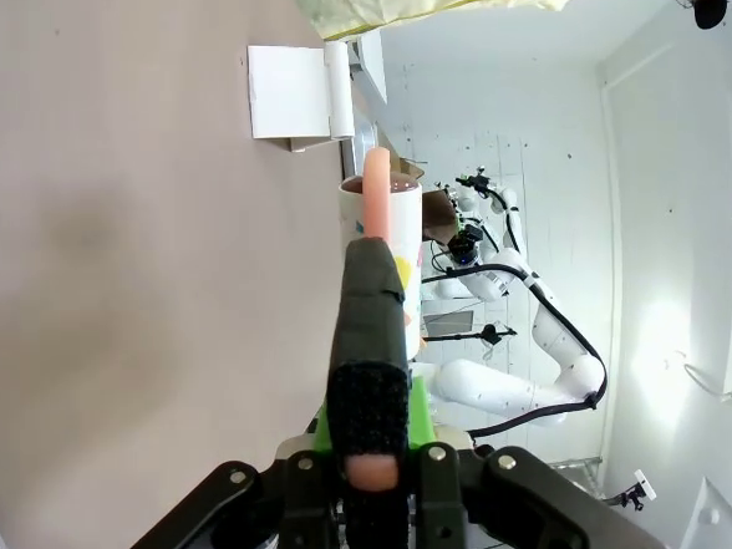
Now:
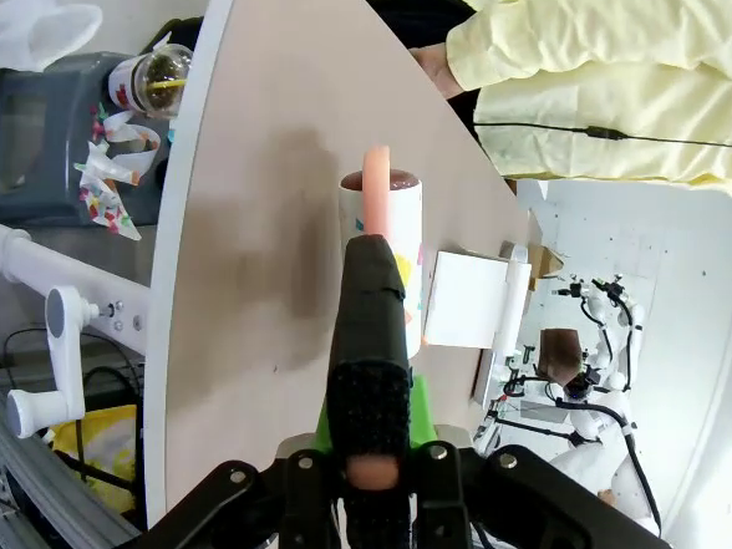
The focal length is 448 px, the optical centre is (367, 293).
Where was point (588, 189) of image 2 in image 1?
[434, 106]
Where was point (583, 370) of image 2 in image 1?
[461, 227]
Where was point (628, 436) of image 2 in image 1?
[532, 286]
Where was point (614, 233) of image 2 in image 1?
[470, 140]
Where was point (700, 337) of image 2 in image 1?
[583, 215]
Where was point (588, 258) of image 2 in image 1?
[451, 170]
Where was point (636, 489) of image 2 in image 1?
[562, 334]
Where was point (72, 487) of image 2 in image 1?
out of view
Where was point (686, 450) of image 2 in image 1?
[604, 323]
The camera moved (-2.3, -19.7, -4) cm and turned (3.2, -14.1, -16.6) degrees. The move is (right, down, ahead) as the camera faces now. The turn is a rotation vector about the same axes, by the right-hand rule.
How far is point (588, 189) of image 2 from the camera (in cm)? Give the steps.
Match in image 1: (434, 106)
Lens distortion: too large to triangulate
Depth by eye ≈ 374.1 cm
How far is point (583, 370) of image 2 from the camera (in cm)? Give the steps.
Match in image 1: (461, 227)
Lens distortion: too large to triangulate
Depth by eye ≈ 110.3 cm
